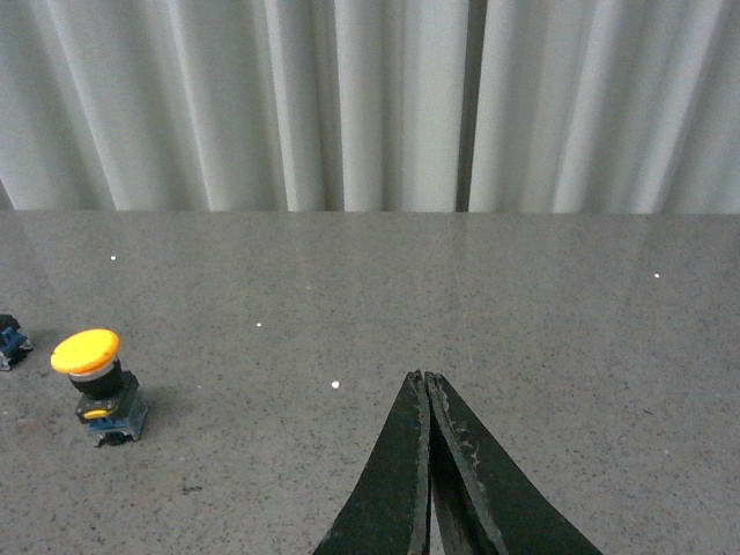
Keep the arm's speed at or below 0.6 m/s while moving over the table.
Prompt: What's the range from the camera to the point at (x=364, y=219) in metres? Tell me briefly.
Response: Somewhere near 0.626 meters.

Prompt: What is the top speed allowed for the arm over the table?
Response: 0.6 m/s

Prompt: I'm trying to figure out how much farther back the point at (x=287, y=312) is than the point at (x=478, y=383). Any idea in metres? Tell me briefly.
Response: My estimate is 0.083 meters.

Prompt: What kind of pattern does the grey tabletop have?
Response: Fine speckles

Prompt: For this image, determine the depth of the yellow button at (x=91, y=385). In metres, please. Tell me briefly.
Response: Close to 0.290 meters.

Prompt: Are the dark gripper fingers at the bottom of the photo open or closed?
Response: Closed, or very nearly

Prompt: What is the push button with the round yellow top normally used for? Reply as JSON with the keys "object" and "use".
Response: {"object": "push button with round yellow top", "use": "pressed by hand to operate a machine or electrical circuit"}

